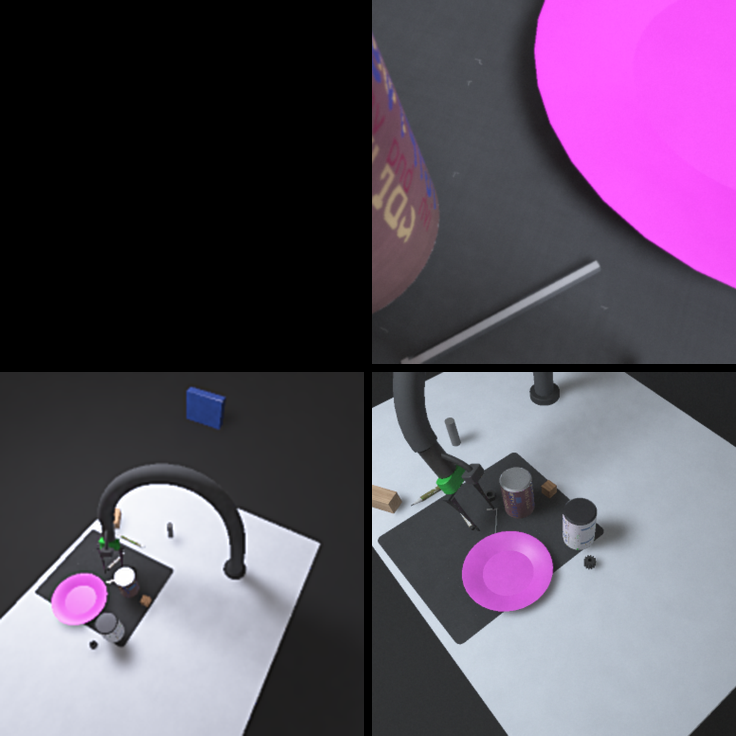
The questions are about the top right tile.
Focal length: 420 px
From this vantage point, how far off is the plate located at (701,129)? -> About 179 millimetres
Distance of the surface at (627,92) from camera < 350 millimetres? -> Yes
How far away does the surface at (608,310) sit from the point where this was shot? -> About 148 millimetres
How far does the camera sit from the hex key located at (503,314)? -> About 140 millimetres
Which is closer to where the photo was taken from, the surface at (688,301) or the surface at (487,121)? -> The surface at (688,301)
Work out whether the surface at (603,12) or the surface at (524,194) is the more distant one. -> The surface at (603,12)
depth of the surface at (590,40) -> About 186 millimetres
